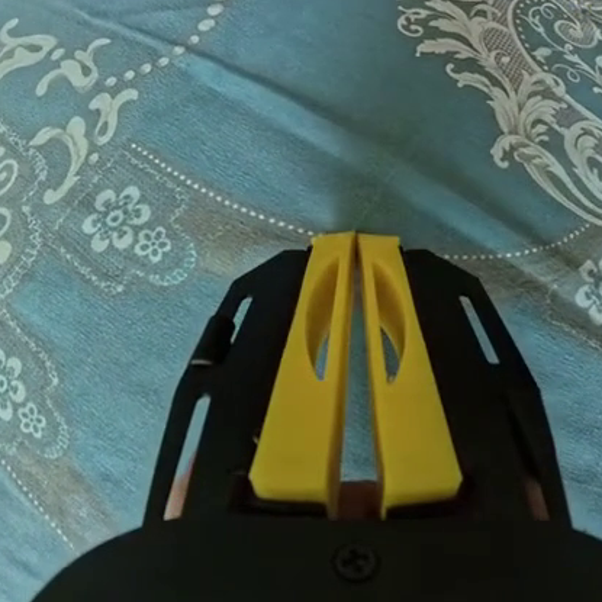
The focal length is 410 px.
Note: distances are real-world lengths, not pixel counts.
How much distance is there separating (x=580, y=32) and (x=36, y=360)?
1.497 feet

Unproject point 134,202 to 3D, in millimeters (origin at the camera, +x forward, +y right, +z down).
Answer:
(226, -99, -55)

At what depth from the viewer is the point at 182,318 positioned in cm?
21.5

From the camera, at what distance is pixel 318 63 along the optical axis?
23.5cm

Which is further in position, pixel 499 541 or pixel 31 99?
pixel 31 99

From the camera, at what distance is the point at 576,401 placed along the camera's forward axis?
0.638 feet

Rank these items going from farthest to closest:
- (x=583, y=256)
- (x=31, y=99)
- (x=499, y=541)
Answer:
(x=31, y=99) → (x=583, y=256) → (x=499, y=541)

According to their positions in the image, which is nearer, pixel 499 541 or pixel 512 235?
pixel 499 541

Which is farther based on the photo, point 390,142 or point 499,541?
point 390,142

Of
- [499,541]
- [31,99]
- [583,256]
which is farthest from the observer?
[31,99]

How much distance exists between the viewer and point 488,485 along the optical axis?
61 mm

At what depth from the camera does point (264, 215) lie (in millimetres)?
221

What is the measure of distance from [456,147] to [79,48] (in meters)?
0.283

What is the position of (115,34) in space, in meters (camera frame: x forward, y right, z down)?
(0.248, -0.145, -0.191)

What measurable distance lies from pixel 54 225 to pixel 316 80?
18.7 centimetres

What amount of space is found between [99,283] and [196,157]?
0.300 feet

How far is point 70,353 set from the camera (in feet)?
0.705

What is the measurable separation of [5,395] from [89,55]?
23.6cm

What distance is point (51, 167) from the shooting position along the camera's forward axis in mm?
234

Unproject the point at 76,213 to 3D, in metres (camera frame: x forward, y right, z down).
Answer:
(0.227, -0.138, -0.049)

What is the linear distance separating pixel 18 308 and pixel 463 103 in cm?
30.6

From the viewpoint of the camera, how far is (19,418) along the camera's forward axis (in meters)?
0.211

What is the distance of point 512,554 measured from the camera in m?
0.048
